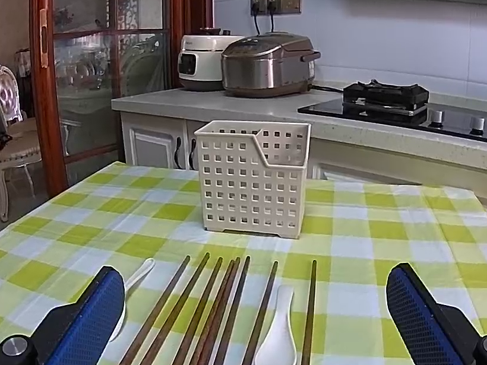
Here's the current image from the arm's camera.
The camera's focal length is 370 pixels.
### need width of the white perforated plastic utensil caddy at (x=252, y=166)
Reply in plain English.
About 0.143 m across.

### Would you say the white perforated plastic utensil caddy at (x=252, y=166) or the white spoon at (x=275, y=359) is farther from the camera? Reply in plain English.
The white perforated plastic utensil caddy sits farther back.

